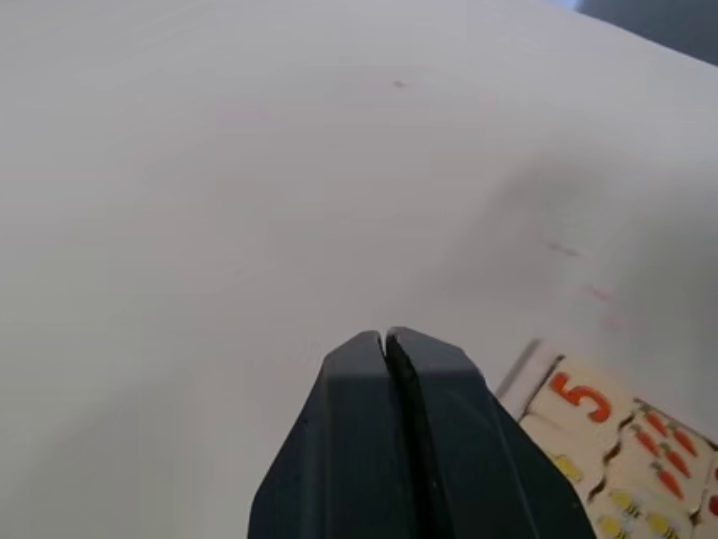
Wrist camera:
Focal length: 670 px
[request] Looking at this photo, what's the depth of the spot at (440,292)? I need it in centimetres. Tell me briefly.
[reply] The spot at (440,292) lies at roughly 25.8 cm from the camera.
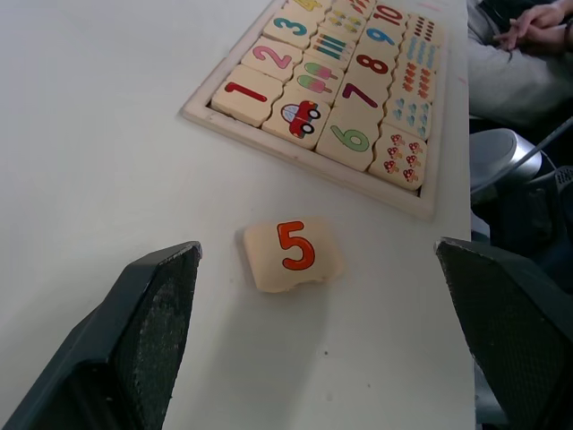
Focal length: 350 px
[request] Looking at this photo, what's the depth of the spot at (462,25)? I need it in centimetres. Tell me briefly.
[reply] The spot at (462,25) lies at roughly 30.2 cm from the camera.
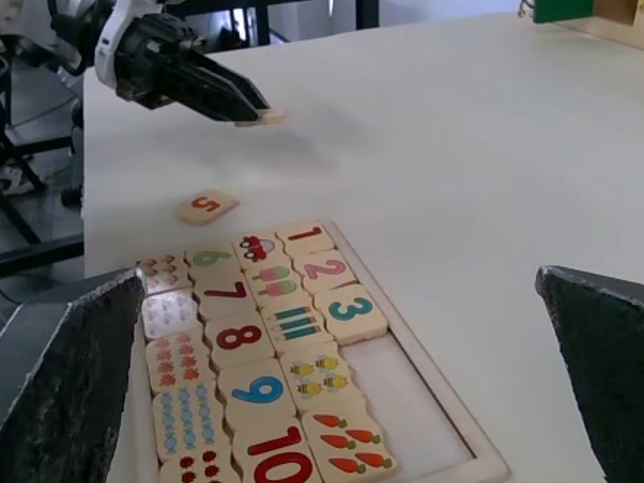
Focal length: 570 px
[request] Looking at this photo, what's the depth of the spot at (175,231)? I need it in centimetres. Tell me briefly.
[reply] The spot at (175,231) lies at roughly 36.7 cm from the camera.
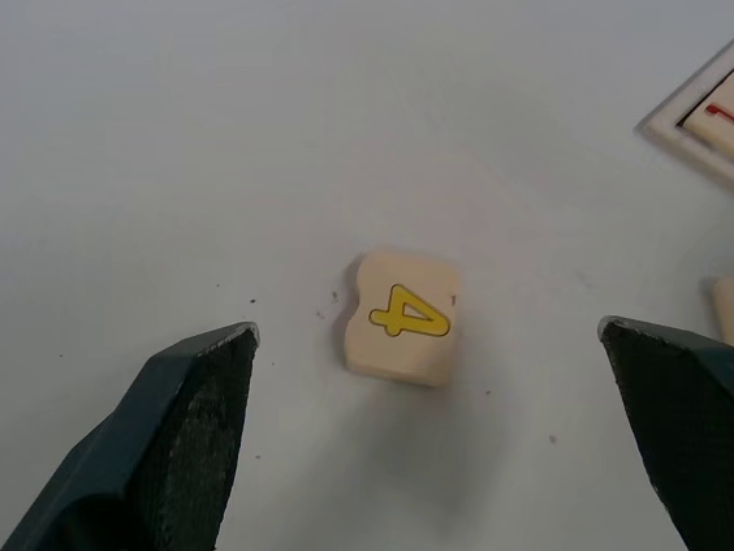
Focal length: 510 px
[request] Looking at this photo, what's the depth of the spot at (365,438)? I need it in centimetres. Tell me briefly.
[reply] The spot at (365,438) lies at roughly 11.8 cm from the camera.
